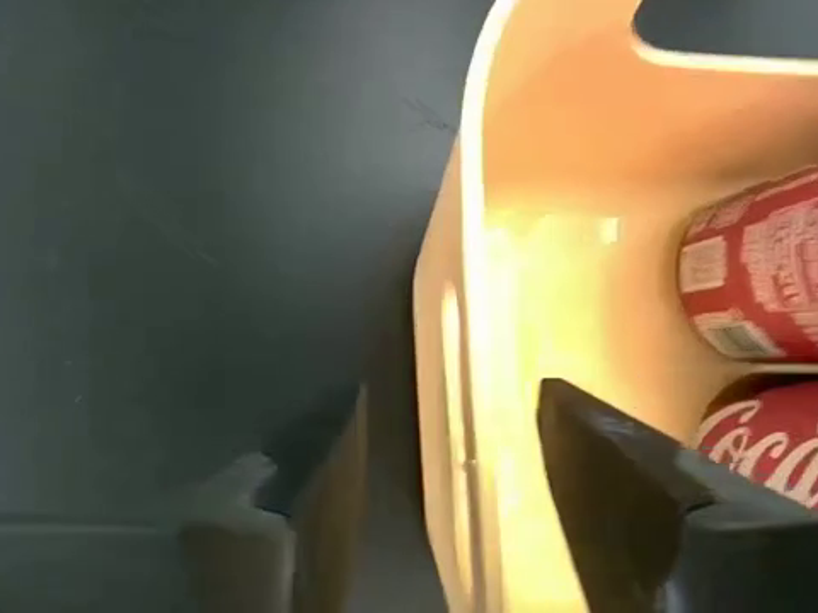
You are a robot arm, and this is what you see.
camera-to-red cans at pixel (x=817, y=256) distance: 15.1 centimeters
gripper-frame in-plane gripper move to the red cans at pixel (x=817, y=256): Right by 10.4 centimeters and up by 1.6 centimeters
